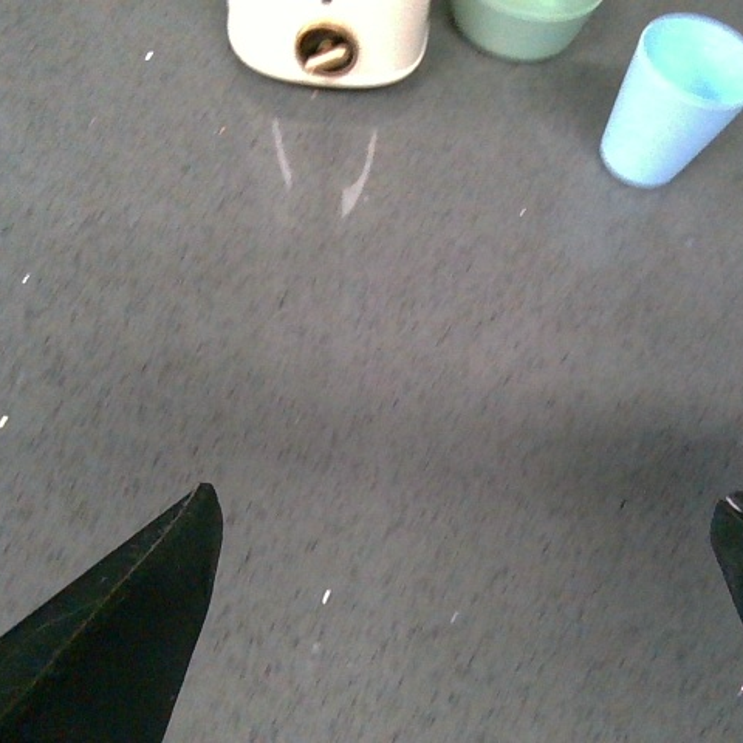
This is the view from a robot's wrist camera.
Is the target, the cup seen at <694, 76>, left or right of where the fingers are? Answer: right
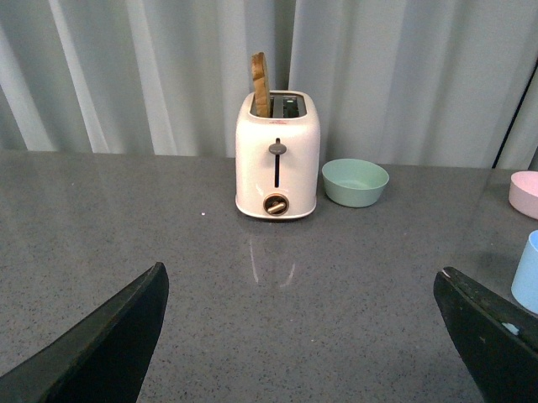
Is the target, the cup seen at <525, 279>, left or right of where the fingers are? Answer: right
